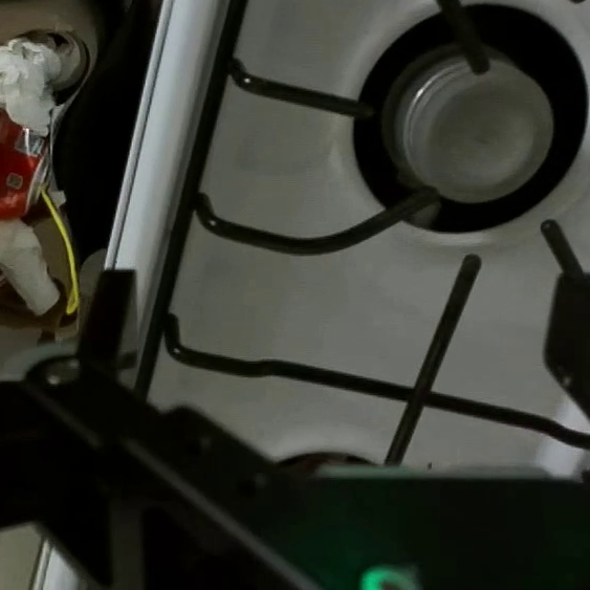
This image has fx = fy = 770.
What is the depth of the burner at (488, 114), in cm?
32.0
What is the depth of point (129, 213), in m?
0.33
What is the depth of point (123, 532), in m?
0.10
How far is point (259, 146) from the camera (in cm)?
33.2
